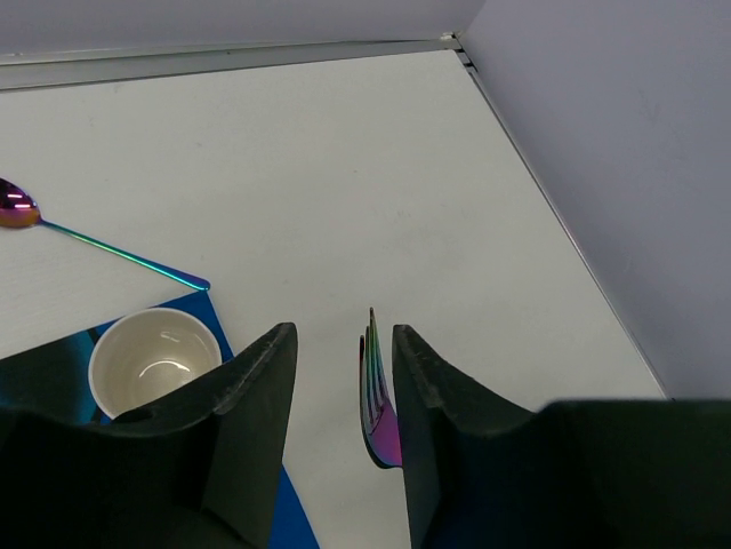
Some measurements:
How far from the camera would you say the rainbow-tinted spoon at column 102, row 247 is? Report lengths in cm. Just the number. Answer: 40.1
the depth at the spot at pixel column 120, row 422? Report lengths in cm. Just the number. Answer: 6.7
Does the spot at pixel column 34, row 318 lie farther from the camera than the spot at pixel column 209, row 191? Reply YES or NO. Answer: NO.
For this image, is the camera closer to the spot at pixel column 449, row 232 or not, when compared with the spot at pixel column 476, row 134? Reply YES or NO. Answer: YES.
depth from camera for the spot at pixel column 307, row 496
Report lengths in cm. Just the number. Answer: 38.8
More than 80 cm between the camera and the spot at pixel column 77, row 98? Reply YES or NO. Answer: NO.
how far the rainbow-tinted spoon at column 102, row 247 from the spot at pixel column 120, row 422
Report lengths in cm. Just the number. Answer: 39.1
